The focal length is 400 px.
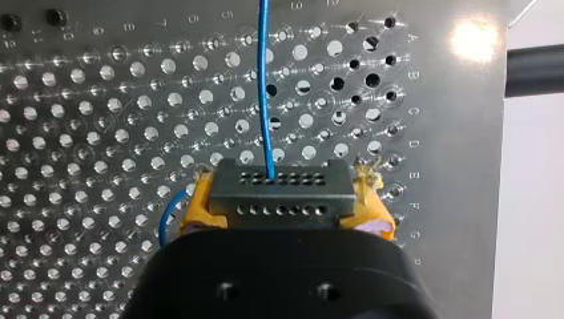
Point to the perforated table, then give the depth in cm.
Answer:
[100, 133], 26.1 cm

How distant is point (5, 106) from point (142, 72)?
9.8cm

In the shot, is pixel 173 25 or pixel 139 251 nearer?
pixel 173 25

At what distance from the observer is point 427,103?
250mm

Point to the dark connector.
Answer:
(281,193)

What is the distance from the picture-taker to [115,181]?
0.897 ft

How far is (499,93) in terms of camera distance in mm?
242

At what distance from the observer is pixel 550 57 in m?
0.253

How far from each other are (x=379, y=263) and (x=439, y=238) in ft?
0.726

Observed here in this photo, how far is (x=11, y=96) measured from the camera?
258mm

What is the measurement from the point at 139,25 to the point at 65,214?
0.142 metres

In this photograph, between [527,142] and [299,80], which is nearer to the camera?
[299,80]

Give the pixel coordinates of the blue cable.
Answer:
[264,85]

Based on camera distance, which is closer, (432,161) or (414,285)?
(414,285)

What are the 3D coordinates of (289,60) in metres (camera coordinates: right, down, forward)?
(0.003, -0.065, 0.235)

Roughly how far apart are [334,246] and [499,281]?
28.4 cm

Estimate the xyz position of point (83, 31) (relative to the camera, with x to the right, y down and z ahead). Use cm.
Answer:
(-12.0, -8.4, 24.1)

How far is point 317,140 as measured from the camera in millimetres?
253

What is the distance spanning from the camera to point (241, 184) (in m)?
0.122

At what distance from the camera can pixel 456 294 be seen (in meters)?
0.294
